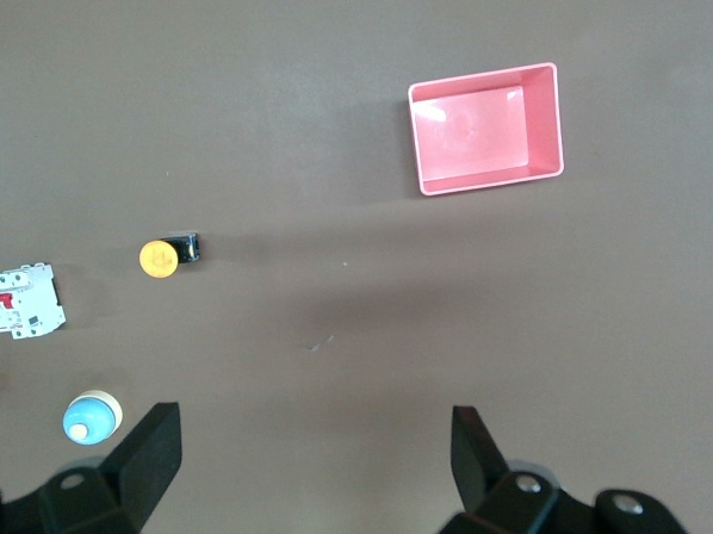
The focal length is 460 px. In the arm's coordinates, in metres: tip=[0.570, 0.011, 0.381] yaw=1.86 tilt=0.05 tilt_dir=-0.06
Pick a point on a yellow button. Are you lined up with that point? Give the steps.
Yellow button: at (159, 256)
Spot straight below the gripper: (344, 247)
Gap right in the picture: about -0.186 m
Gap up in the picture: about 0.005 m
Picture right, in the arm's axes = (cos(yaw), sin(yaw)) = (cos(1.86), sin(1.86)) = (-0.285, 0.958)
Picture up, in the arm's axes = (-sin(yaw), cos(yaw)) = (-0.958, -0.285)
Move = gap right * picture right + gap up * picture up = -0.186 * (-0.285, 0.958) + 0.005 * (-0.958, -0.285) = (0.048, -0.180) m
Target = tip + move = (0.570, 0.011) + (0.048, -0.180) = (0.618, -0.169) m
Length of the move = sqrt(0.048^2 + (-0.180)^2) = 0.186 m
Lined up (within 0.02 m)? 0.186 >= 0.02, so no
